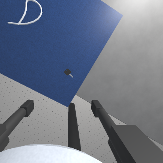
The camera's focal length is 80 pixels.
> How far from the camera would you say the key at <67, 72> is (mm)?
355 mm
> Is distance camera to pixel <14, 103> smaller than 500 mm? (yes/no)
no
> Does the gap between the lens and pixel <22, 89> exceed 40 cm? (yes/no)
yes
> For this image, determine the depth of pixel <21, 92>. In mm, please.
996 mm
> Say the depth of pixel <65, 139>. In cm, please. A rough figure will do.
123 cm
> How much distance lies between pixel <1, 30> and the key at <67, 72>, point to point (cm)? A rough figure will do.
31 cm
